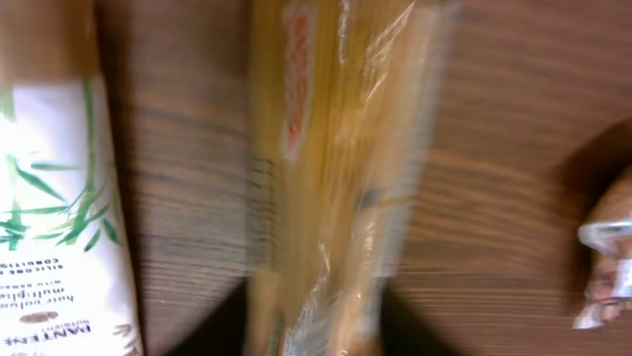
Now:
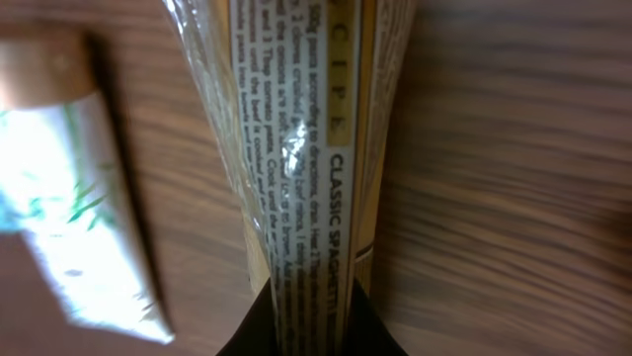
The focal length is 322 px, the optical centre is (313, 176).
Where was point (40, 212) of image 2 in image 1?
[20, 231]
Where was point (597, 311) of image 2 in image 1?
[535, 243]
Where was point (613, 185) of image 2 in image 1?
[552, 148]
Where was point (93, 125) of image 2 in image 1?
[105, 110]
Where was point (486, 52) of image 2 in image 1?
[488, 50]
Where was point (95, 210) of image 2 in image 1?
[99, 221]
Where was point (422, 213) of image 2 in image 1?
[432, 184]
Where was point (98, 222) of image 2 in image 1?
[99, 239]
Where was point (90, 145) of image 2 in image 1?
[102, 137]
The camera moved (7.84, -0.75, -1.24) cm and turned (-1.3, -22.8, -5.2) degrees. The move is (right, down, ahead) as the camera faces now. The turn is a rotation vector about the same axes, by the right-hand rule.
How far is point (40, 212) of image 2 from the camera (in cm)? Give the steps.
Match in image 1: (20, 231)
Lens distortion: small
With the camera's turn undone = (20, 231) rotated by (1.3, 22.8, 5.2) degrees = (197, 196)
Disparity in x = 197 - 40 = 157 px
Pixels from centre = 197 - 313 = -116 px
Depth = (focal length * move right - pixels from centre * move ahead) / disparity = (322 * 7.84 - (-116) * (-1.24)) / 157 = (2524.48 - 143.84) / 157 = 2380.64 / 157 = 15.2 cm
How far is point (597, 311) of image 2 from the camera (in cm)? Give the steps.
Match in image 1: (535, 243)
Lens distortion: small
With the camera's turn undone = (535, 243) rotated by (1.3, 22.8, 5.2) degrees = (800, 305)
Disparity in x = 800 - 597 = 203 px
Pixels from centre = 800 - 313 = 487 px
Depth = (focal length * move right - pixels from centre * move ahead) / disparity = (322 * 7.84 - 487 * (-1.24)) / 203 = (2524.48 - (-603.88)) / 203 = 3128.36 / 203 = 15.4 cm
